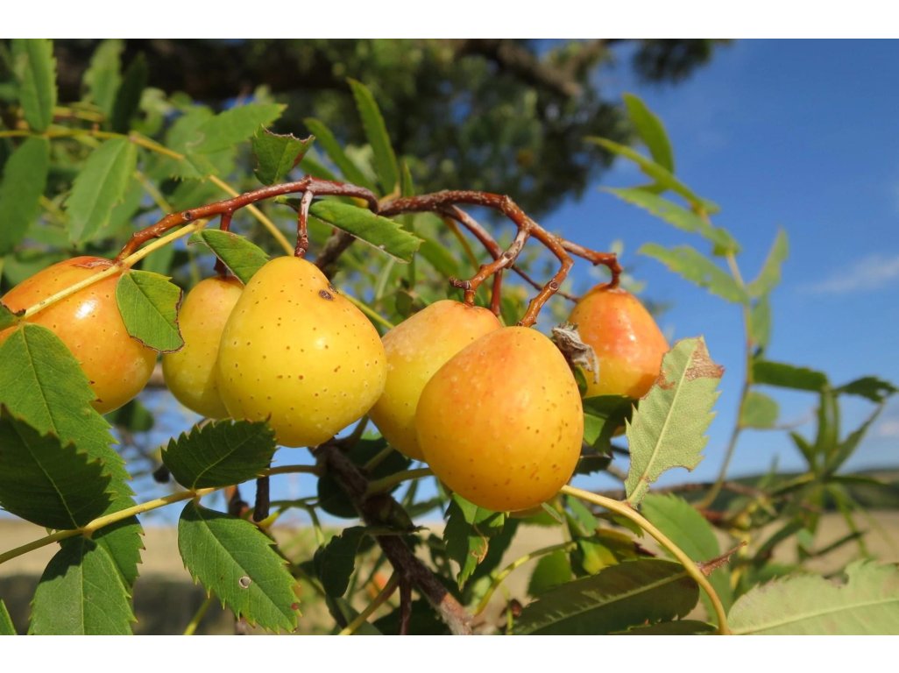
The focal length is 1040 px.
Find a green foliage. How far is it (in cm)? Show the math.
Location: (666, 405)
Endpoints: (633, 502), (704, 343)
Apparent span = sqrt((704 - 633)^2 + (502 - 343)^2) = 174 px
Actual span ≈ 2.9 cm
Distance = focal length * actual span / apparent span = 1040 * 2.9 / 174 = 17.3 cm
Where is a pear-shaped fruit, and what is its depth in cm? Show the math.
Location: (299, 356)
Endpoints: (265, 266), (331, 435)
Apparent span = sqrt((331 - 265)^2 + (435 - 266)^2) = 181 px
Actual span ≈ 2.6 cm
Distance = focal length * actual span / apparent span = 1040 * 2.6 / 181 = 14.9 cm
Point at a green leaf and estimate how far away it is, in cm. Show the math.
Location: (612, 600)
Endpoints: (517, 622), (693, 582)
Apparent span = sqrt((693 - 517)^2 + (622 - 582)^2) = 180 px
Actual span ≈ 3.0 cm
Distance = focal length * actual span / apparent span = 1040 * 3.0 / 180 = 17.3 cm
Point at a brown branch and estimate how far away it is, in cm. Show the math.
Location: (393, 542)
Endpoints: (323, 444), (465, 634)
Apparent span = sqrt((465 - 323)^2 + (634 - 444)^2) = 237 px
Actual span ≈ 4.5 cm
Distance = focal length * actual span / apparent span = 1040 * 4.5 / 237 = 19.7 cm
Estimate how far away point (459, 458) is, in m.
0.151
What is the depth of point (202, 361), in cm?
16.6
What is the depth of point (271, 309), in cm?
15.1
